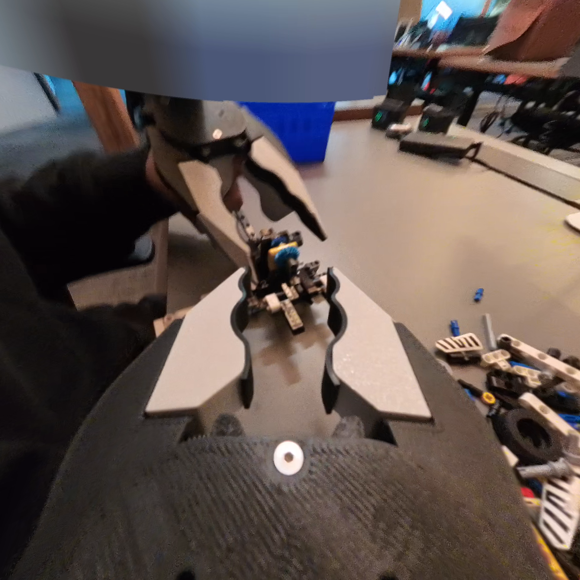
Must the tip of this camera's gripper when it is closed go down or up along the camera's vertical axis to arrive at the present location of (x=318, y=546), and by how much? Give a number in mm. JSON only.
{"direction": "down", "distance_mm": 56}

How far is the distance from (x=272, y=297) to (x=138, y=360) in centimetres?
11.9

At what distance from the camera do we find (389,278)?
0.261 meters

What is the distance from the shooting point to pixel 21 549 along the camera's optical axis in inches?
4.62

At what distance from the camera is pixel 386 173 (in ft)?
1.482

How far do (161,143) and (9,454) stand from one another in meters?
0.204

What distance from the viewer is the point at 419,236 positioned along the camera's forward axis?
1.031ft

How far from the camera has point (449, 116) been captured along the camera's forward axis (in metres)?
0.557

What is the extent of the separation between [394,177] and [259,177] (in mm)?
329

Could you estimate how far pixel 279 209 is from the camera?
23.8 centimetres

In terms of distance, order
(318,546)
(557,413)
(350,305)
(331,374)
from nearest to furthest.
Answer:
(318,546) < (331,374) < (350,305) < (557,413)

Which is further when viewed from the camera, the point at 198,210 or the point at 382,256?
the point at 382,256

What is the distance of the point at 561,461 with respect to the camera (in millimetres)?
137

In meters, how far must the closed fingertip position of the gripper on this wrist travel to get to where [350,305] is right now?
0.062

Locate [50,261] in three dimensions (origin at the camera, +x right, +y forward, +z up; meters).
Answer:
(-0.267, 0.271, 0.032)

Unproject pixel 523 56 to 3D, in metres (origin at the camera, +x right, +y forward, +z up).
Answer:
(1.433, 1.490, 1.427)

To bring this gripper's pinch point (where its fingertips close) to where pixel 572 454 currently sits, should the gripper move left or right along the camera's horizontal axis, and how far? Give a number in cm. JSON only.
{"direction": "right", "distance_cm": 16.8}

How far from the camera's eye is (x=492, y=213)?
13.96 inches

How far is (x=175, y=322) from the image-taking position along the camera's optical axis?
91 millimetres

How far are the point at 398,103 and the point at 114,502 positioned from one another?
823 millimetres

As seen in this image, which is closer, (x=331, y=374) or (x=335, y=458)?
(x=335, y=458)

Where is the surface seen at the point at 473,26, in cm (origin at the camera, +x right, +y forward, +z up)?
(167.1, 221.2, 239.6)

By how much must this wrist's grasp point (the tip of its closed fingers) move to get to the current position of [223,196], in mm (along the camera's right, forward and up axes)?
(-63, 80, 75)

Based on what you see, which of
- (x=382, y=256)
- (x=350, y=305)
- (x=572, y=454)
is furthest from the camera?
(x=382, y=256)

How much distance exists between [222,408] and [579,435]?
217 millimetres

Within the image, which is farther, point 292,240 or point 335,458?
point 292,240

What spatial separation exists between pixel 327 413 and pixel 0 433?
0.178 m
